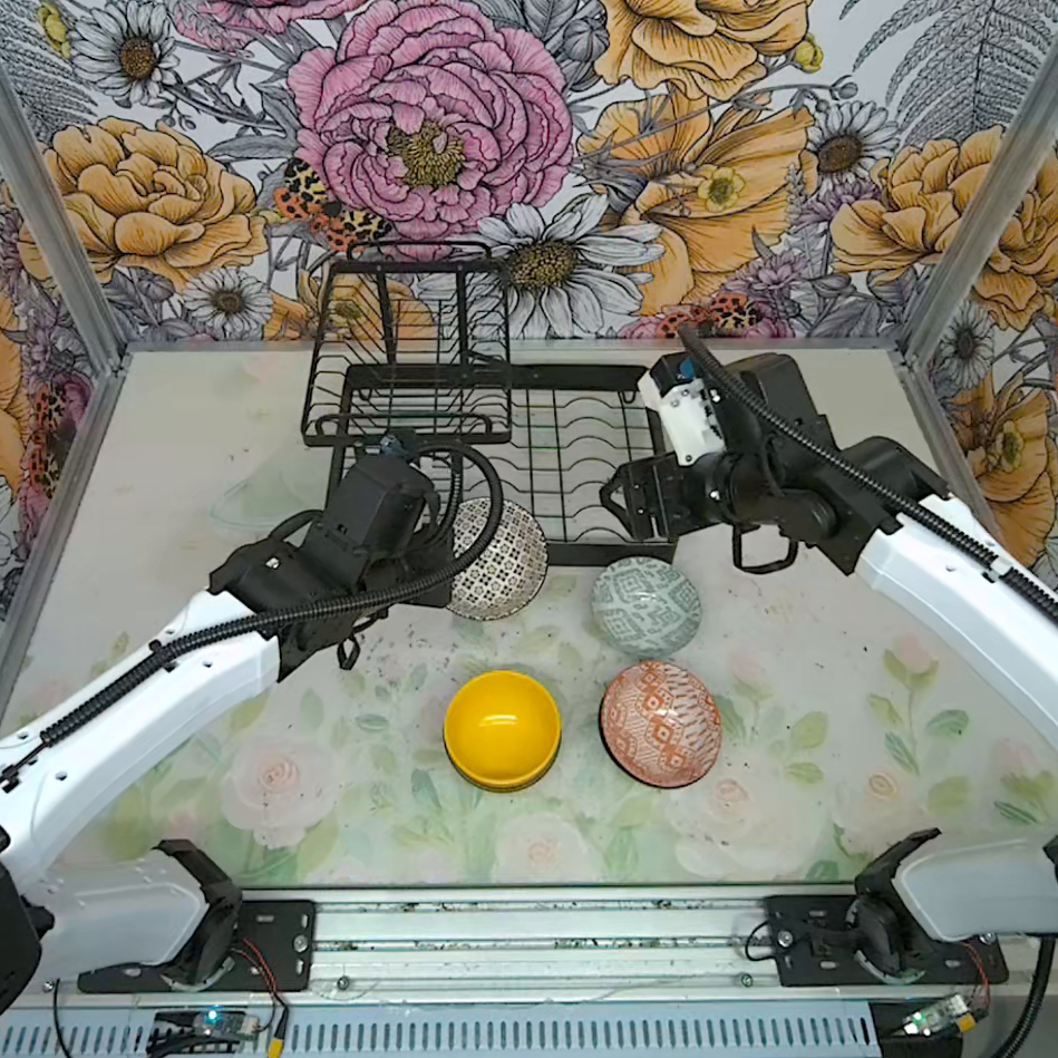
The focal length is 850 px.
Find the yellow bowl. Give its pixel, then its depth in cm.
(504, 727), 84.2 cm
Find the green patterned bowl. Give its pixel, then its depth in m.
(647, 608), 0.958 m
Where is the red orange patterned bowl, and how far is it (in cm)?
(660, 724), 86.4 cm
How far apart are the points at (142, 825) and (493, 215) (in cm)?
80.0
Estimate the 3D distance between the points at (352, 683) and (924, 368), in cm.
95.6
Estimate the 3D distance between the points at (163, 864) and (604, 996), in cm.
39.8
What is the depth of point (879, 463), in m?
0.54
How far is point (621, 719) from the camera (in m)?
0.86
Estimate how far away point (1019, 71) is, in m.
0.96
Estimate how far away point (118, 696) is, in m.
0.47
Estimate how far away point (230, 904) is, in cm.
67.6
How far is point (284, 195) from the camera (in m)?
1.09
